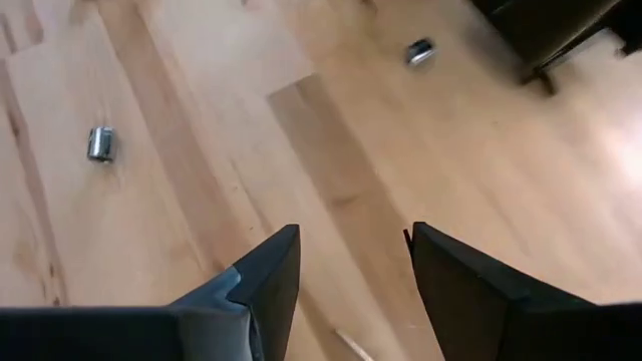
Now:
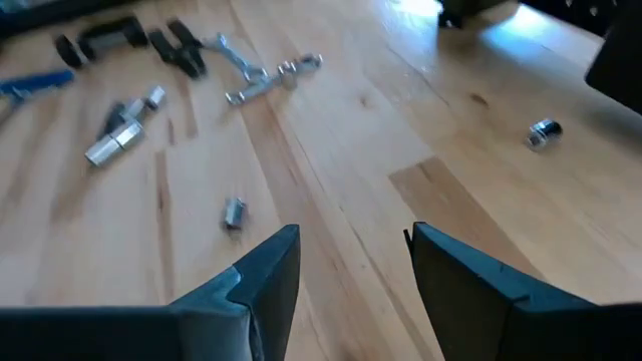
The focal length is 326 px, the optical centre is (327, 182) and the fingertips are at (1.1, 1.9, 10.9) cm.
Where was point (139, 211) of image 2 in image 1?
out of view
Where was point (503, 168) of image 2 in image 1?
[380, 90]
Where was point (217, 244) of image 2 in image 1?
[89, 177]
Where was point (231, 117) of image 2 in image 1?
[85, 14]
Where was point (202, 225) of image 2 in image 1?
[68, 154]
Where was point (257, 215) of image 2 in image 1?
[129, 143]
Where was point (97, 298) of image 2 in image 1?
out of view
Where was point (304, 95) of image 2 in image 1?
out of view
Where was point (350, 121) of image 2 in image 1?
[229, 25]
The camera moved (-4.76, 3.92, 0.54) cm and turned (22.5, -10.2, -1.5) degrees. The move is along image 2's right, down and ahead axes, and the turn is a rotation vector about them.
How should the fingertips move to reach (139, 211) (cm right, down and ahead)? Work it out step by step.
In image 1: out of view, so can't triangulate
Depth by eye ≈ 26.0 cm
Right of the camera = (x - centre x) × depth / focal length = (139 - 327) × 26.0 / 326 = -15.0 cm
Down from the camera = (y - centre y) × depth / focal length = (211 - 182) × 26.0 / 326 = 2.3 cm
From the fingertips = (right, down, depth) - fingertips = (-15.0, 2.3, 26.0) - (1.1, 1.9, 10.9) = (-16.1, 0.4, 15.1) cm
Between the fingers? no
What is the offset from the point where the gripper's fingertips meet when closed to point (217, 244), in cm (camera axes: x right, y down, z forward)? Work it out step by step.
In image 1: (89, 177)
Lens distortion: small
Without the rotation = (89, 177) rotated by (-22.5, 10.2, 1.5) degrees = (155, 299)
Shift in x = 155 - 217 = -62 px
Pixels from centre = 155 - 327 = -172 px
Depth = (focal length × move right - pixels from centre × move ahead) / shift = (326 × (-4.76) - (-172) × 0.54) / (-62) = (-1551.76 - (-92.88)) / (-62) = -1458.88 / (-62) = 23.5 cm
Right of the camera = (x - centre x) × depth / focal length = (217 - 327) × 23.5 / 326 = -7.9 cm
Down from the camera = (y - centre y) × depth / focal length = (244 - 182) × 23.5 / 326 = 4.5 cm
From the fingertips = (right, down, depth) - fingertips = (-7.9, 4.5, 23.5) - (1.1, 1.9, 10.9) = (-9.0, 2.6, 12.6) cm
Between the fingers? no
